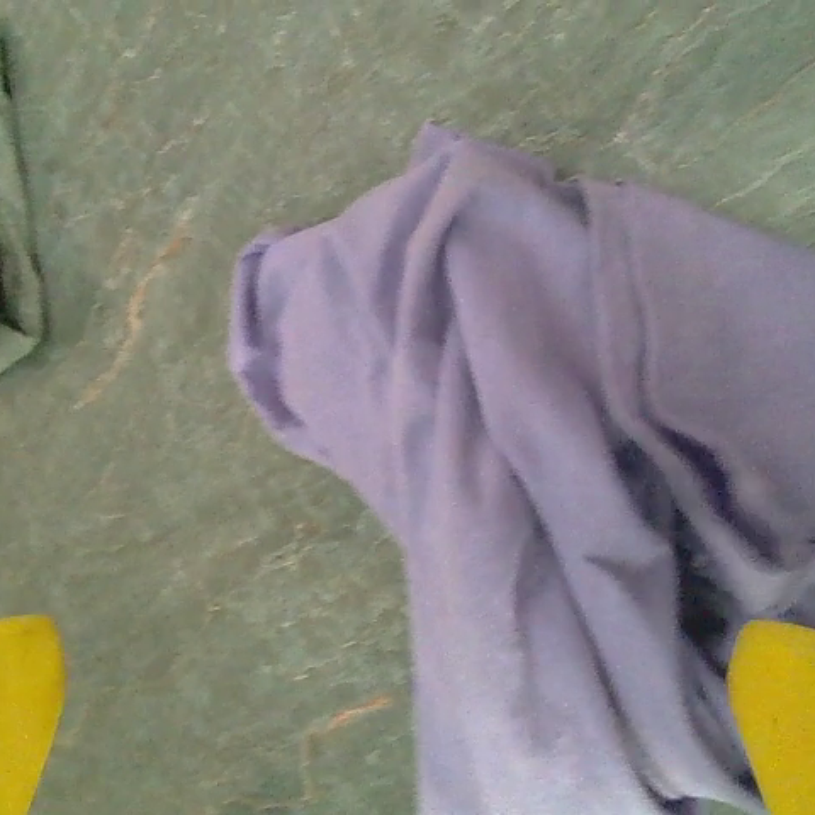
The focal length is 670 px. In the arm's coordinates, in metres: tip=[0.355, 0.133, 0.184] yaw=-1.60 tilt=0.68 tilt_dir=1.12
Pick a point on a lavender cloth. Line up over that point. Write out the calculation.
Lavender cloth: at (634, 428)
Where the gripper would land: (665, 447)
Error right in the picture ~ -0.009 m
Error up in the picture ~ 0.006 m
Picture right, in the arm's axes = (cos(yaw), sin(yaw)) = (cos(-1.60), sin(-1.60)) = (-0.029, -1.000)
Picture up, in the arm's axes = (-sin(yaw), cos(yaw)) = (1.000, -0.029)
Move = error right * picture right + error up * picture up = -0.009 * (-0.029, -1.000) + 0.006 * (1.000, -0.029) = (0.006, 0.009) m
New position = tip + move = (0.355, 0.133) + (0.006, 0.009) = (0.361, 0.142) m
Distance to move = sqrt(0.006**2 + 0.009**2) = 0.011 m
Lined up already (within 0.02 m)? 0.011 < 0.02, so yes
